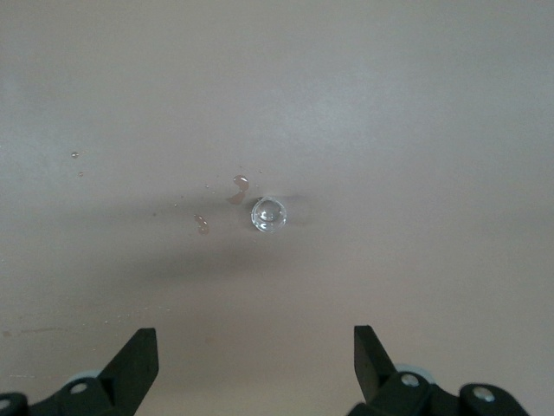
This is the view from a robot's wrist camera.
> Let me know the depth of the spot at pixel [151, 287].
56.1 cm
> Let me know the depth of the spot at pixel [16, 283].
55.6 cm
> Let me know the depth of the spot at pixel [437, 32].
50.4 cm
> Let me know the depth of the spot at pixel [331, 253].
55.8 cm
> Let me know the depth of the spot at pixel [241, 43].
50.1 cm
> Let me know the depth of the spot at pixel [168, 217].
54.3 cm
